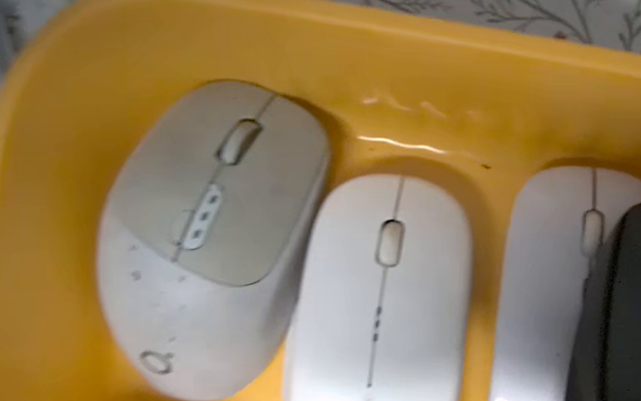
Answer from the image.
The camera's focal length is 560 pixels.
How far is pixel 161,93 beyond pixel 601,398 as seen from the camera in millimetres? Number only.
75
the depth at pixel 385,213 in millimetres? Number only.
197
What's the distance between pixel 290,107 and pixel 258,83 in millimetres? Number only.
12
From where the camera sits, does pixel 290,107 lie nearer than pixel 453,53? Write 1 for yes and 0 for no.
0
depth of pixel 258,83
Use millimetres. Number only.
214
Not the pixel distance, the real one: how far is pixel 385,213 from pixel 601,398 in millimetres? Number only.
92
